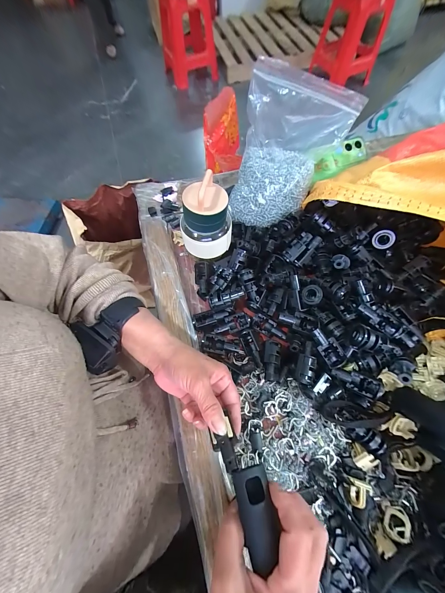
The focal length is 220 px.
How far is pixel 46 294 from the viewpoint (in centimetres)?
24.7

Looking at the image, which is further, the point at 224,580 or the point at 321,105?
the point at 321,105

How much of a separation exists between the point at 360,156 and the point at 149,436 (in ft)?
1.856

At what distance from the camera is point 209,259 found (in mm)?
352

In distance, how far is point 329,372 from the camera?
0.275 m

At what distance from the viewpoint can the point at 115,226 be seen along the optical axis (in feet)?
2.530

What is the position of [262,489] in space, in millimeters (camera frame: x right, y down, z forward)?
(34, 162, 182)

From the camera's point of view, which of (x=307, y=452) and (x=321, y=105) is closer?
(x=307, y=452)

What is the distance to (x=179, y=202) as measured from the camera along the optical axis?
39.8 cm

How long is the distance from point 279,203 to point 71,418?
0.357m

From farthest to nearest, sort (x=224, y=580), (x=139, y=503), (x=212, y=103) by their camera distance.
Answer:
(x=212, y=103) > (x=139, y=503) > (x=224, y=580)

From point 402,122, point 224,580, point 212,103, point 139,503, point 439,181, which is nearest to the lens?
point 224,580

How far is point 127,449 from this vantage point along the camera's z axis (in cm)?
24.0

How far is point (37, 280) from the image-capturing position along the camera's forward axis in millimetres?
239

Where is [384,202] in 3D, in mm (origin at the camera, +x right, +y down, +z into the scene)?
(196, -114, 262)

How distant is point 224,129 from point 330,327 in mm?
628

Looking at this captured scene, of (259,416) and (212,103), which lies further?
(212,103)

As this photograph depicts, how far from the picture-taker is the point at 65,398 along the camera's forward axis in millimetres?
177

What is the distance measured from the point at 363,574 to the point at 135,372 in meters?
0.319

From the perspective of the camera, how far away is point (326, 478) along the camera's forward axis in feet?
0.812

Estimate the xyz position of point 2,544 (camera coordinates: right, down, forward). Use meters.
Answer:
(-0.126, 0.142, 0.124)

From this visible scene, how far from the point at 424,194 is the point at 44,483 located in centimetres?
46.9

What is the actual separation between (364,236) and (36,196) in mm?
2065
